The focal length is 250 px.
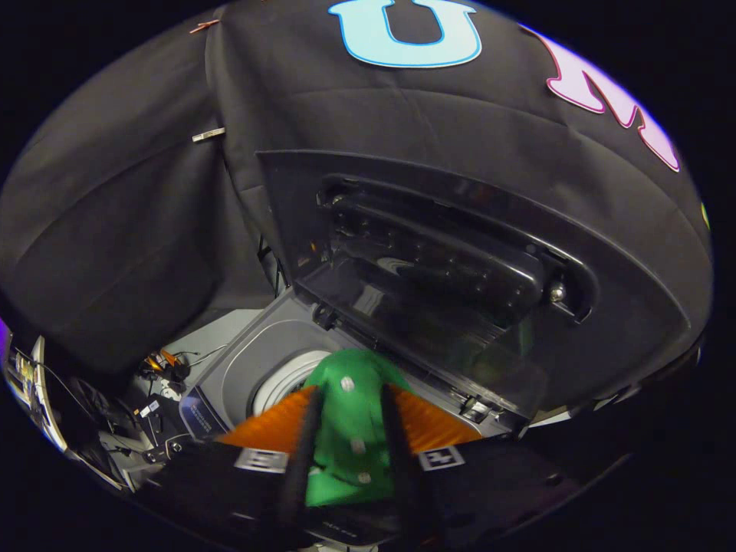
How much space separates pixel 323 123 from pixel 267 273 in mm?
814

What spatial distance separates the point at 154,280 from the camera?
0.739m

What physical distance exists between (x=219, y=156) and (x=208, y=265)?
536mm

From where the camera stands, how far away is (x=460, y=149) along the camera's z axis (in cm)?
41.3

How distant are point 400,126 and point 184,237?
86.5 centimetres

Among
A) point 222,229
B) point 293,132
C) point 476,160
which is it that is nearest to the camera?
point 476,160

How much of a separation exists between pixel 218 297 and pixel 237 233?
0.382 meters

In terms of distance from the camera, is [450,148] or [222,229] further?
[222,229]

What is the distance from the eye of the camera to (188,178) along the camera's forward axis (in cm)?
65.3

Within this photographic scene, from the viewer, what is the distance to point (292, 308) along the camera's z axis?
1.089 feet

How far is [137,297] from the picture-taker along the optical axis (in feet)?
2.254

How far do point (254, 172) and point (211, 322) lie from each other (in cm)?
76.6

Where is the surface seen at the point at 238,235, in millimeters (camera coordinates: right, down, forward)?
(-557, -206, 970)

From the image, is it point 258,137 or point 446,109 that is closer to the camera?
point 446,109

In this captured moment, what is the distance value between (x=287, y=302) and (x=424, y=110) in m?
0.476

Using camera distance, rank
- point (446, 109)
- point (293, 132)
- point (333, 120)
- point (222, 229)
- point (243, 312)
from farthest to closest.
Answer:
point (243, 312) > point (222, 229) > point (293, 132) > point (333, 120) > point (446, 109)

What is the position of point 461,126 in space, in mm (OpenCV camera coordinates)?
(181, -327, 373)

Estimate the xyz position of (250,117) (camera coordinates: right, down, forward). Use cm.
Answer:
(-35.8, -58.3, 57.3)

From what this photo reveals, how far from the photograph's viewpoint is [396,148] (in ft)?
1.575

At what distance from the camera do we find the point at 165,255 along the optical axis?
740mm

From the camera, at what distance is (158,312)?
2.643 feet

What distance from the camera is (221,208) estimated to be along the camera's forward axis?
838 millimetres

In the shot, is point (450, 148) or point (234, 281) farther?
point (234, 281)
